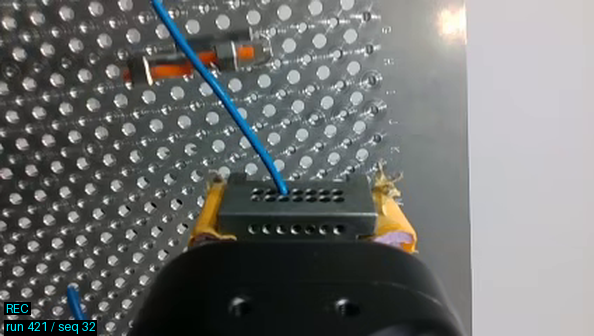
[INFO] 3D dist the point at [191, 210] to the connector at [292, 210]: 8.4 inches.
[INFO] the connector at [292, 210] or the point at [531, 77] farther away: The point at [531, 77].
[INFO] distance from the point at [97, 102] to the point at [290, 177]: 5.7 inches.
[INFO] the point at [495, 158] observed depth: 11.9 inches.
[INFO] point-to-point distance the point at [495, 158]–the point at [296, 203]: 9.2 inches.
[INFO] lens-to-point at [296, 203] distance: 4.7 inches.
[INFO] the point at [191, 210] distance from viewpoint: 12.4 inches.
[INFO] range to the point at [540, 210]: 12.4 inches.
